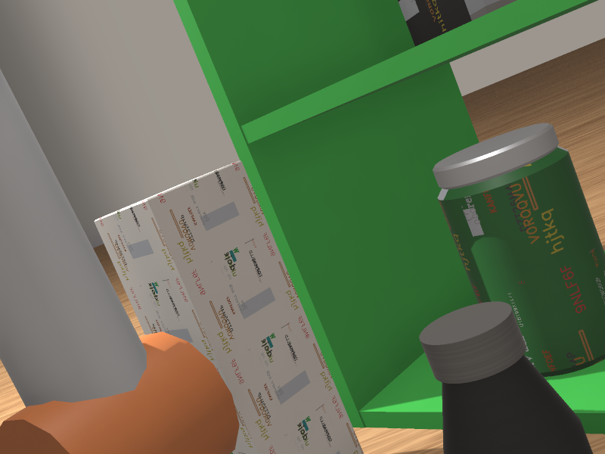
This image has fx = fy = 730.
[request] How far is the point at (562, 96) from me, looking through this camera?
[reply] approximately 88.1 in
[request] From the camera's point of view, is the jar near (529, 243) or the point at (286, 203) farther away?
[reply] the point at (286, 203)
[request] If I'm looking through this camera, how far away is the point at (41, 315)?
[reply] approximately 13.3 in
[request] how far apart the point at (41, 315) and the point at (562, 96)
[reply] approximately 84.8 in
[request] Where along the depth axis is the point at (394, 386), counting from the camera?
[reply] approximately 21.2 in
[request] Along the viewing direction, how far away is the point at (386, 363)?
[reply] approximately 21.6 in
